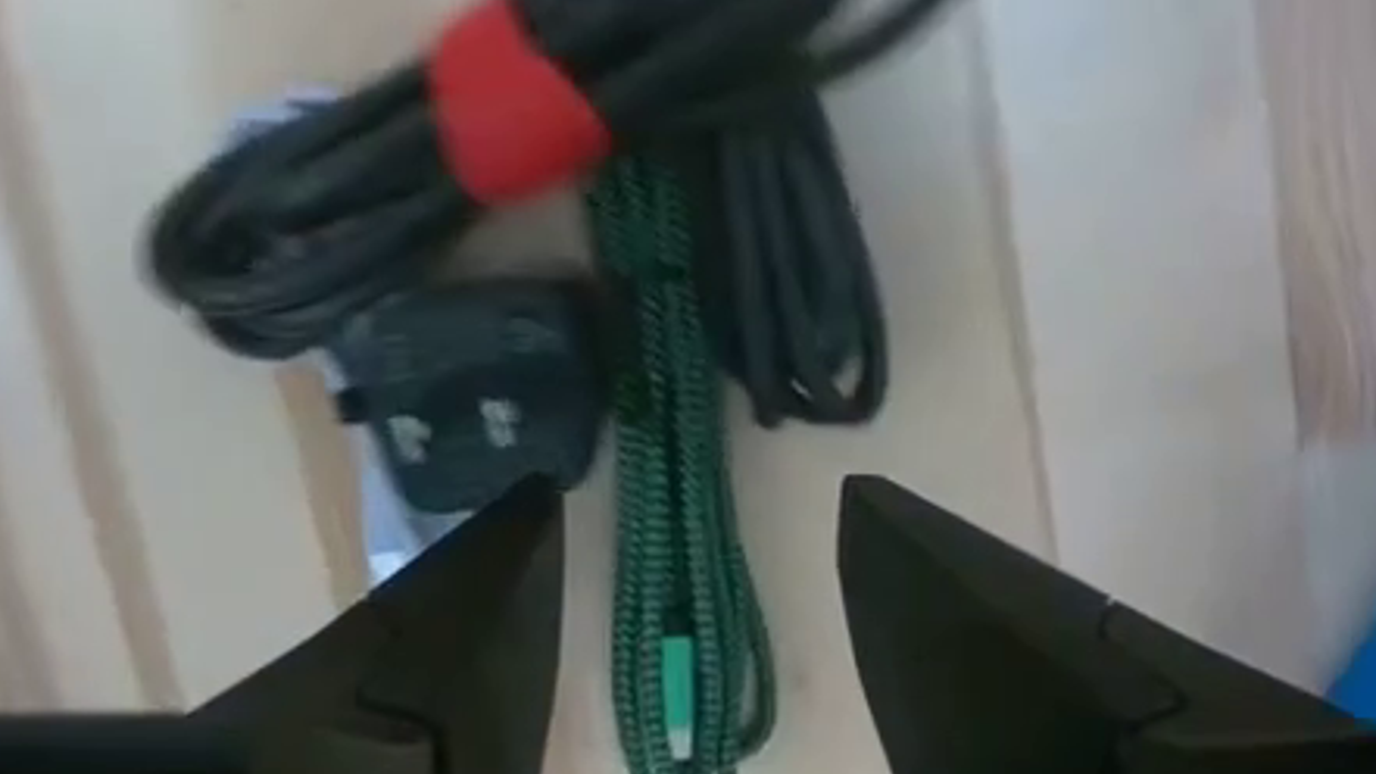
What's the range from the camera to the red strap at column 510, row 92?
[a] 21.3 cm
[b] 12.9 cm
[b] 12.9 cm
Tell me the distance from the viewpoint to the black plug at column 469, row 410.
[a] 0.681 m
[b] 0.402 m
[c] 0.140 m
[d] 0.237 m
[c] 0.140 m
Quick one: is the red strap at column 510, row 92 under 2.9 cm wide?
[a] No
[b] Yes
[b] Yes
